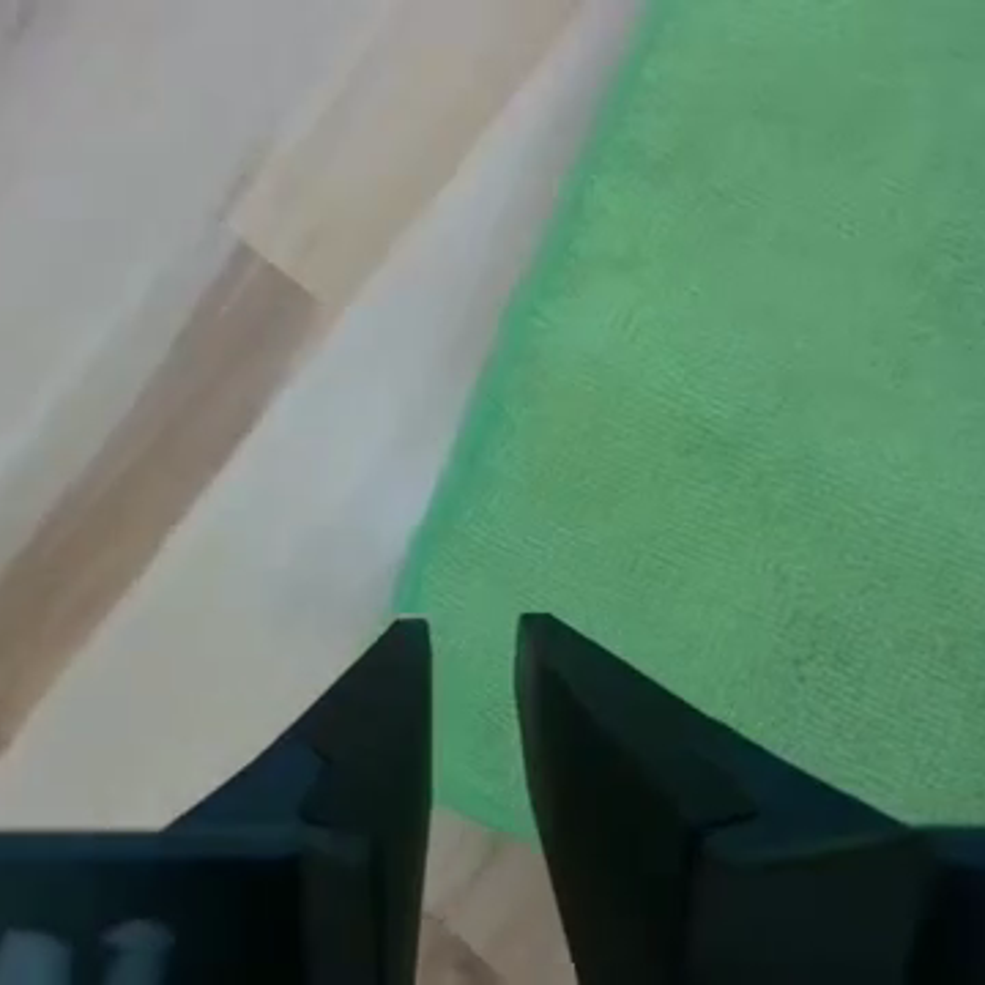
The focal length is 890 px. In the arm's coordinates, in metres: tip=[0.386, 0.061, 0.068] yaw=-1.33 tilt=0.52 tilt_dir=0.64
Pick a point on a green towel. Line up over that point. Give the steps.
Green towel: pixel (855, 461)
Going straight down, the gripper lands at: (514, 639)
Error right in the image ≈ 0.066 m
Error up in the image ≈ 0.034 m
Image right, in the arm's axes = (cos(yaw), sin(yaw)) = (cos(-1.33), sin(-1.33)) = (0.238, -0.971)
Image up, in the arm's axes = (-sin(yaw), cos(yaw)) = (0.971, 0.238)
Move = error right × image right + error up × image up = 0.066 × (0.238, -0.971) + 0.034 × (0.971, 0.238) = (0.049, -0.056) m
Goal = tip + move = (0.386, 0.061) + (0.049, -0.056) = (0.435, 0.005) m
Distance to move = √(0.049² + (-0.056)²) = 0.074 m
Already lined up (within 0.02 m)? 0.074 ≥ 0.02, so no
